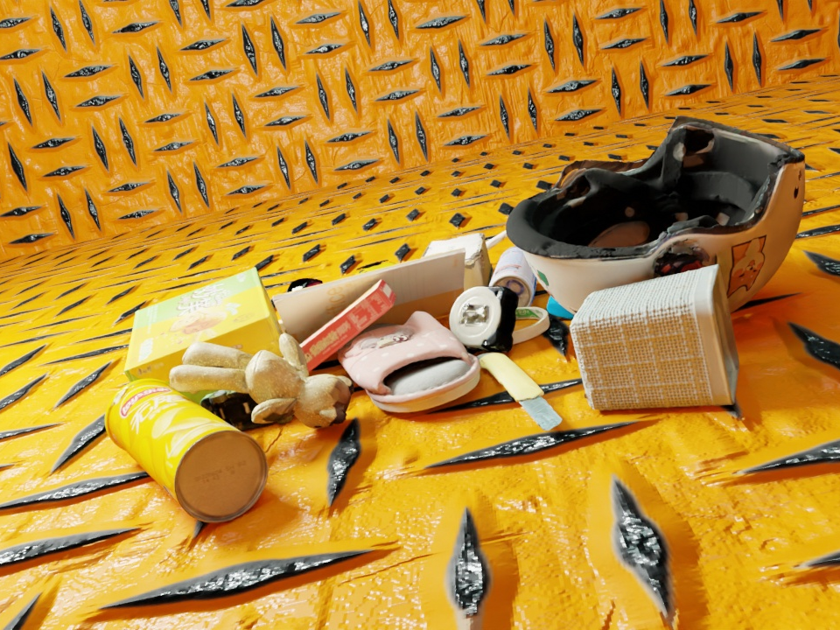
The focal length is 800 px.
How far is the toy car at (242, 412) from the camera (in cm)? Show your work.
Opposite edges: (210, 394), (284, 423)
True span parallel to the image plane ≈ 7.6 cm
Apparent span = √((284 − 210)² + (423 − 394)²) = 79 px
Distance = focal length × true span ÷ apparent span = 800 × 7.6 ÷ 79 = 77.0 cm
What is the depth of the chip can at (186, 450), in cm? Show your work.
Opposite edges: (109, 407), (258, 499)
True span parallel to the image plane ≈ 14.5 cm
Apparent span = √((258 − 109)² + (499 − 407)²) = 175 px
Distance = focal length × true span ÷ apparent span = 800 × 14.5 ÷ 175 = 66.3 cm
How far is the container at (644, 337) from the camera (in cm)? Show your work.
Opposite edges: (571, 337), (735, 337)
True span parallel to the image plane ≈ 12.8 cm
Apparent span = 735 − 571 = 164 px
Distance = focal length × true span ÷ apparent span = 800 × 12.8 ÷ 164 = 62.4 cm
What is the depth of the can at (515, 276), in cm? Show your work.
Opposite edges: (496, 263), (535, 291)
True span parallel to the image plane ≈ 5.7 cm
Apparent span = √((535 − 496)² + (291 − 263)²) = 48 px
Distance = focal length × true span ÷ apparent span = 800 × 5.7 ÷ 48 = 95.0 cm
